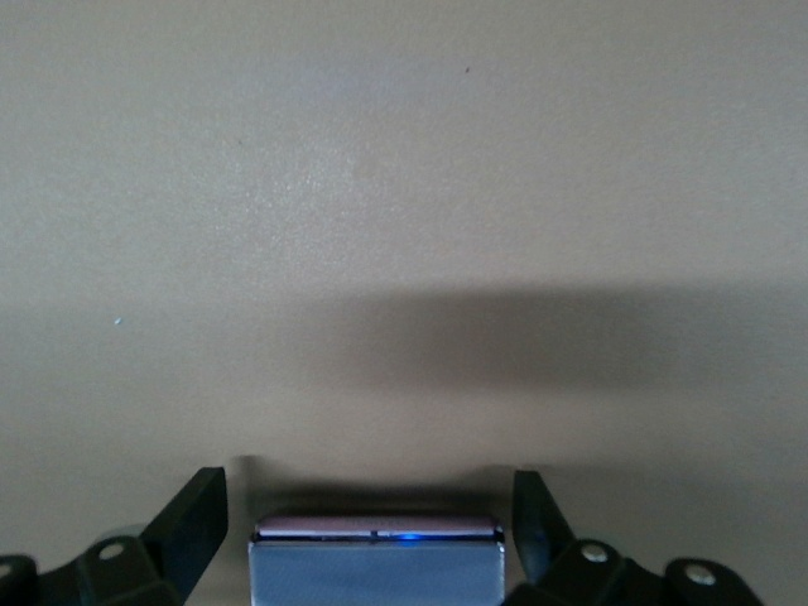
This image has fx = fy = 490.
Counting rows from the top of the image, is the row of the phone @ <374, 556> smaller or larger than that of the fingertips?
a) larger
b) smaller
a

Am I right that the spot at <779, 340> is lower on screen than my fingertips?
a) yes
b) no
b

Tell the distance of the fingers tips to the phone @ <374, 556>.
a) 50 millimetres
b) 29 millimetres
b

